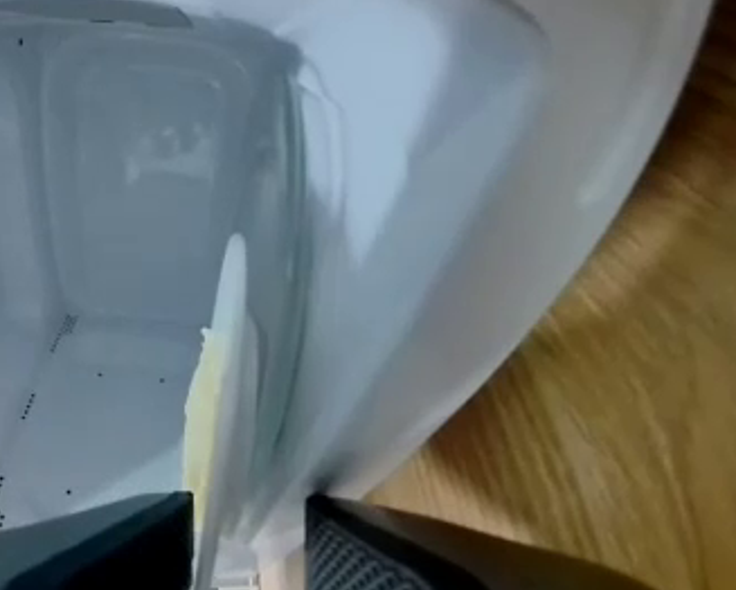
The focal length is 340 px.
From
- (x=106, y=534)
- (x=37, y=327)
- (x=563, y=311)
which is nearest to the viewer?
(x=106, y=534)

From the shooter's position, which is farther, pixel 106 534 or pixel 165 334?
pixel 165 334

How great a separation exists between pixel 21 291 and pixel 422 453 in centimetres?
35.2

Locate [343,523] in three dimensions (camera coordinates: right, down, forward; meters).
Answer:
(-0.003, 0.056, 0.074)

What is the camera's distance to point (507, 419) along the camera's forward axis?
8.9cm

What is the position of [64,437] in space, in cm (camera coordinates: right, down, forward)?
(-23.5, 11.3, 18.2)

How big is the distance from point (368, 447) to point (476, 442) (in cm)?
3.1

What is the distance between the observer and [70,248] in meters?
0.238

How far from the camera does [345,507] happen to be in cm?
8.1

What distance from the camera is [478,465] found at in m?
0.094

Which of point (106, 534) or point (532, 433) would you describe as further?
point (532, 433)

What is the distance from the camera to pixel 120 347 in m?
0.279

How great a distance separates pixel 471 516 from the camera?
9.1 centimetres

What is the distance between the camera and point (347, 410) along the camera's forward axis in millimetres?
88

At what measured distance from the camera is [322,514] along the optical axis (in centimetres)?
8.0

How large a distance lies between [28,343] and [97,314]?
0.276 feet

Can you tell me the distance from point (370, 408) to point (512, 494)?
44 millimetres

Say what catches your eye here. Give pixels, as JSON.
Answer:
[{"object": "plate", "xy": [217, 370]}]
